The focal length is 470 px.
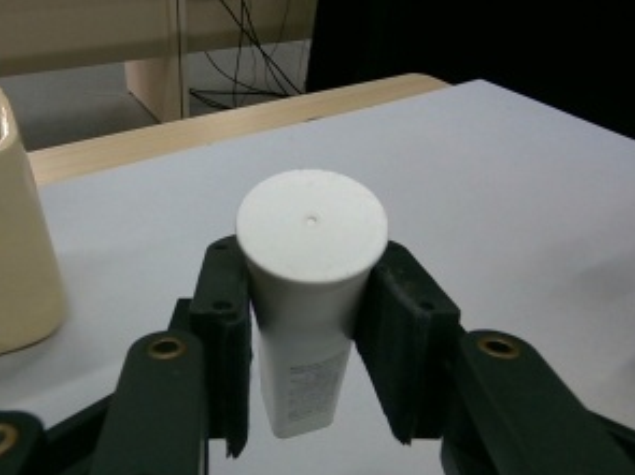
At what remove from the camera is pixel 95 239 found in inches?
11.73

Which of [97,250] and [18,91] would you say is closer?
[97,250]

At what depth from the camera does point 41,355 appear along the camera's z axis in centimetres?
22.3

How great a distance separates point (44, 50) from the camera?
136.4cm

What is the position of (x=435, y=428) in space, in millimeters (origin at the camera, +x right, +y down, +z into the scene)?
(20, 33, 82)

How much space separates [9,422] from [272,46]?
1.983 metres

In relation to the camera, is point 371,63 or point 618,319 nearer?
point 618,319

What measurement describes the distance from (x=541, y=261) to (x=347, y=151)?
0.183 m

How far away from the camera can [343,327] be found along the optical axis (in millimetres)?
97

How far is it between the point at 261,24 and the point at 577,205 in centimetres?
153.9

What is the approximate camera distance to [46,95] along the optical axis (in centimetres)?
200.6

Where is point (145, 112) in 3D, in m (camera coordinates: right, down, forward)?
(-0.757, -0.550, 1.983)

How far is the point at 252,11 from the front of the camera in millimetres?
1650

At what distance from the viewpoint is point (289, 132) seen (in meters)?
0.451

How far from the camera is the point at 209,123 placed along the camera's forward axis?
19.52 inches

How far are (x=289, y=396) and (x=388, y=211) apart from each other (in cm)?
26.4

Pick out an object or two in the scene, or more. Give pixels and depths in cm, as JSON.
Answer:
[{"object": "white tube", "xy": [308, 284], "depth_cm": 8.3}]

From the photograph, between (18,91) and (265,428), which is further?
(18,91)
